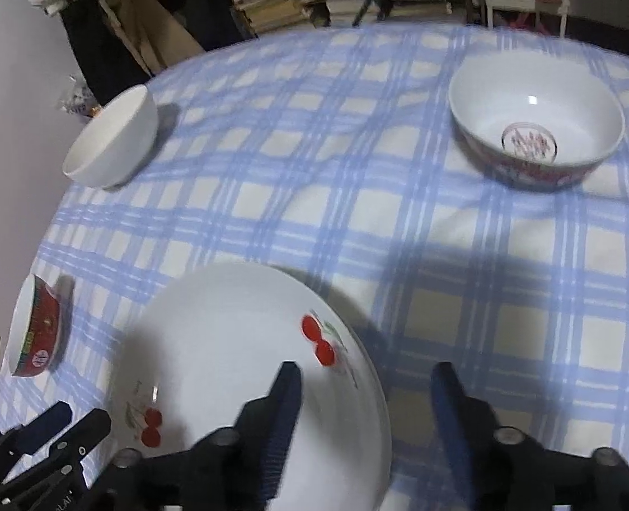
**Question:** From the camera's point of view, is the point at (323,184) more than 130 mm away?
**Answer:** yes

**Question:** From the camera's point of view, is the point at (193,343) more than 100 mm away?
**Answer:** yes

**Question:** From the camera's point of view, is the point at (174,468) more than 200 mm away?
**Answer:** no

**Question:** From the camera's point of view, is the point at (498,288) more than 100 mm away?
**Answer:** yes

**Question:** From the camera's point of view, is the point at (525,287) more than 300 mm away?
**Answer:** no

